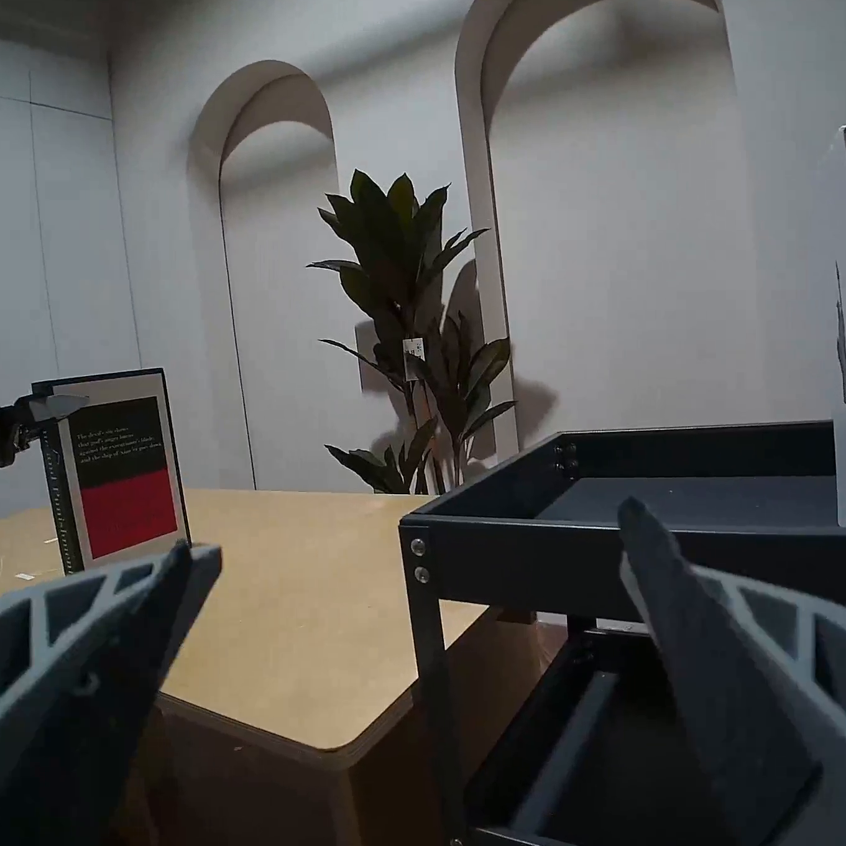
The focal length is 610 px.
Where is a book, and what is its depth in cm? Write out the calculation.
Pixel: (109, 459)
Endpoints: (47, 478), (175, 458)
Apparent size = sqrt((175 - 47)^2 + (478 - 458)^2) = 130 px
Actual size ≈ 16.8 cm
Distance = focal length * actual size / apparent size = 610 * 16.8 / 130 = 78.8 cm
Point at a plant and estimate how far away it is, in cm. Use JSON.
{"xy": [391, 280], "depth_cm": 176.5}
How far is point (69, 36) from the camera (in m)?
2.418
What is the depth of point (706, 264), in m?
1.713
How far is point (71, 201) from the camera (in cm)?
245.1
